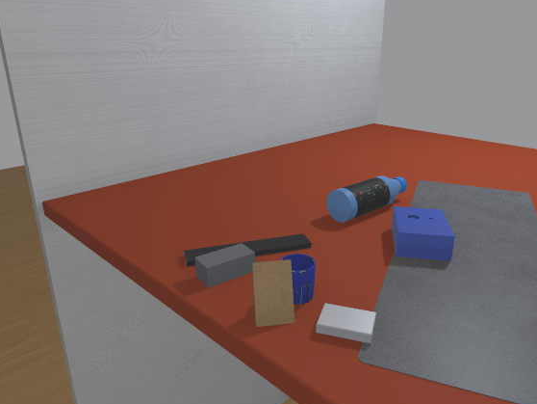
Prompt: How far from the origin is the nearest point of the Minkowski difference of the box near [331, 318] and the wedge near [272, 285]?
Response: 1 inch

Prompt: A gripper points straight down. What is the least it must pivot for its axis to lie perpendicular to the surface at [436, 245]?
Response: 90 deg

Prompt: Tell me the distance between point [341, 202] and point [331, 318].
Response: 11 inches

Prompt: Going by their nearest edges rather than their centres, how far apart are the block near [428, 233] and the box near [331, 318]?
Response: 6 inches

